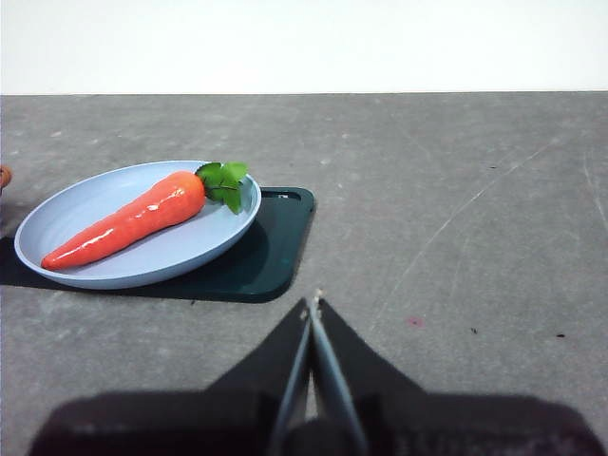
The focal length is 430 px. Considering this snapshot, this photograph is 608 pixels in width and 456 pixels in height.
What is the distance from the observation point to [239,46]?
71.8 cm

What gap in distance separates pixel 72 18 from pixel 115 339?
0.674 meters

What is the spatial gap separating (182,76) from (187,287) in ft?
1.814

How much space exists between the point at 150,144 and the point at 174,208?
0.806 ft

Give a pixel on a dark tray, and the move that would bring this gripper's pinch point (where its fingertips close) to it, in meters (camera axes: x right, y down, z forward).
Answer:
(276, 238), offset (-0.031, -0.019, 0.244)

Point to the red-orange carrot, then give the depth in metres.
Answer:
(128, 218), 0.351 metres

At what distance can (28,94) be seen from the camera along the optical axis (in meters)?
0.813

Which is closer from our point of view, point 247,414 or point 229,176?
point 247,414

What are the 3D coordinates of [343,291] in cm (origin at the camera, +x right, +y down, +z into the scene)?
(2.4, 4.8, 31.6)

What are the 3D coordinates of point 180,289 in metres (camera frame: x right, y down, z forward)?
(-0.097, 0.046, 0.317)

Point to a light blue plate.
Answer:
(200, 249)

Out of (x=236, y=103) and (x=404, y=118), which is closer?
(x=404, y=118)

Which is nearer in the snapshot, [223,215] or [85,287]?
[85,287]

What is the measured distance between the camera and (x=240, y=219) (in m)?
0.382

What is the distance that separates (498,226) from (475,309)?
0.112m

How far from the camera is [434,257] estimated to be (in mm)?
343

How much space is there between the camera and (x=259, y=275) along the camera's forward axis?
326mm

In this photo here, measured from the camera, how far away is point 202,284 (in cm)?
32.0

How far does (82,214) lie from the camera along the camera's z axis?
15.54 inches

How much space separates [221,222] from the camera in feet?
1.270
